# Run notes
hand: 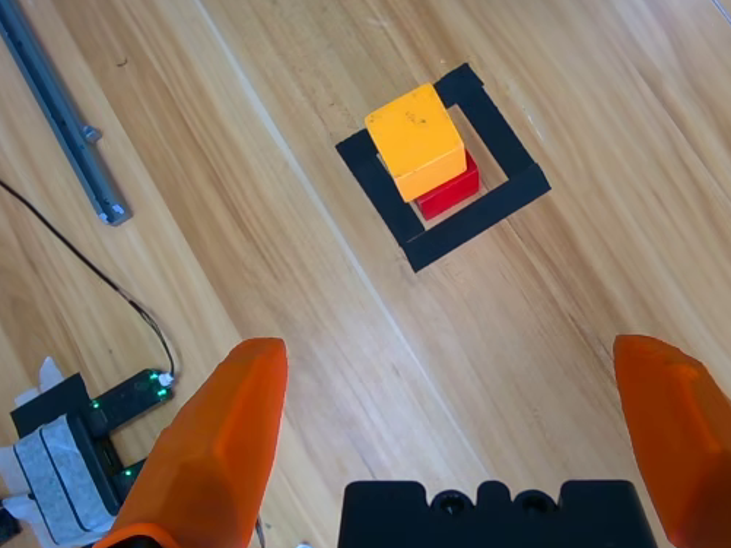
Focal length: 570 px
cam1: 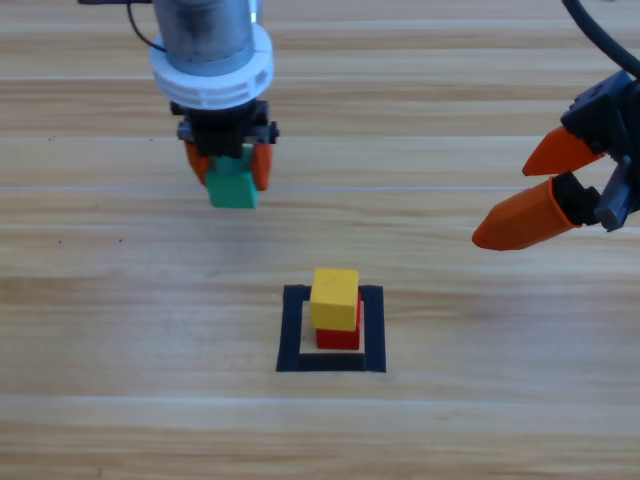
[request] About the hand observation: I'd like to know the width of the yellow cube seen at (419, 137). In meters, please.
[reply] It measures about 0.041 meters.
